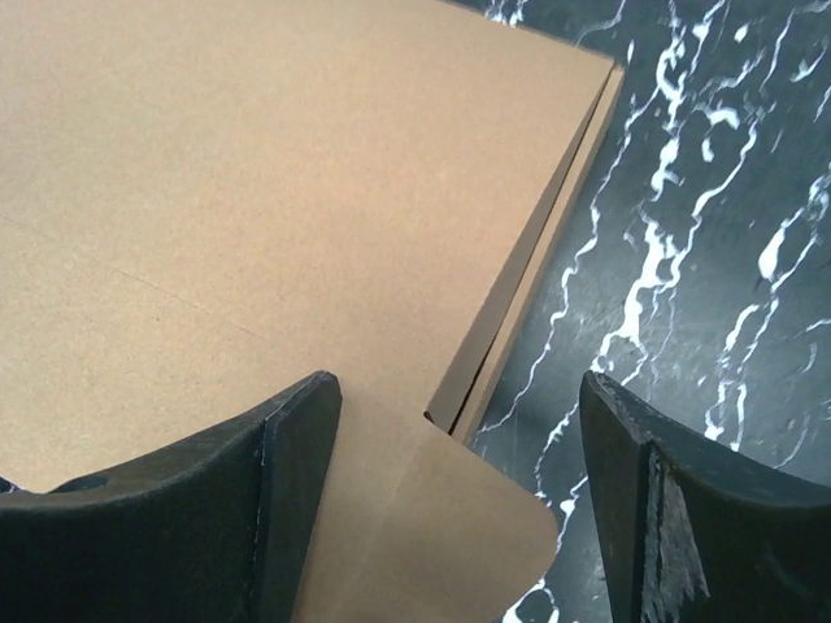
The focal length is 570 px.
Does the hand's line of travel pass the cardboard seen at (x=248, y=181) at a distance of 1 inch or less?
no
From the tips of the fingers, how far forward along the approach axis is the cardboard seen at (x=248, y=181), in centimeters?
7.4 centimeters from the fingertips.
